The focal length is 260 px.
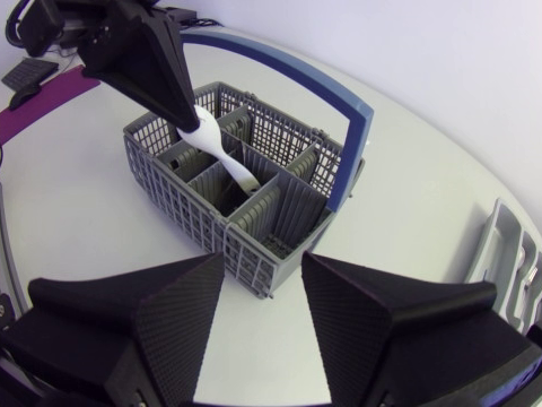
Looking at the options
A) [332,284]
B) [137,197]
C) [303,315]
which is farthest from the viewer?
[137,197]

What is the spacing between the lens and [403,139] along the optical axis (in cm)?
50.3

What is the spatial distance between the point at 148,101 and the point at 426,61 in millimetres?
670

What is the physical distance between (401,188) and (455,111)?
0.35 meters

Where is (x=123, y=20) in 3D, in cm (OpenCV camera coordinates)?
(-7.3, -9.0, 8.8)

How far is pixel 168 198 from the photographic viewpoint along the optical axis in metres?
0.24

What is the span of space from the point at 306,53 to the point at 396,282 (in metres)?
0.82

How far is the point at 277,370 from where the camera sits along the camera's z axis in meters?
0.23

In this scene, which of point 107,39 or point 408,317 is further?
point 107,39

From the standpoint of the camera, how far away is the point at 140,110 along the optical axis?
0.45m

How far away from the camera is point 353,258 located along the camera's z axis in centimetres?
31.7

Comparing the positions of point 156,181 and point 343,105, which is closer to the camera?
point 343,105

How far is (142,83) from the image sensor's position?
0.13 metres

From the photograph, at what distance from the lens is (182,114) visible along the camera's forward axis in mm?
145

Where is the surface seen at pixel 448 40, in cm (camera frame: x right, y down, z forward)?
(44.1, -39.1, 41.9)

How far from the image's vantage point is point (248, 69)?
599mm

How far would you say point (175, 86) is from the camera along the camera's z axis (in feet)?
0.43

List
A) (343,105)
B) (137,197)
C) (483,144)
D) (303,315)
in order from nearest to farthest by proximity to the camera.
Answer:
(343,105) → (303,315) → (137,197) → (483,144)

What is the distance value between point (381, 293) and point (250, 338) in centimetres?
22.0

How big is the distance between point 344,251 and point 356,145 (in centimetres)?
19.9

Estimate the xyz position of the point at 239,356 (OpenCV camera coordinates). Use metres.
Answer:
(-0.031, 0.159, 0.231)

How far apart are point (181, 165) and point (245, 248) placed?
126 mm
